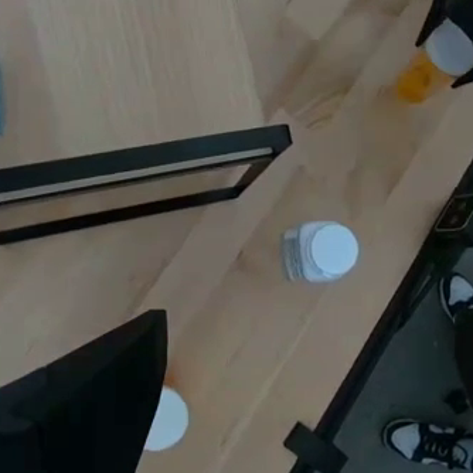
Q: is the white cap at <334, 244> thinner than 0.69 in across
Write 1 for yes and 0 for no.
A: 0
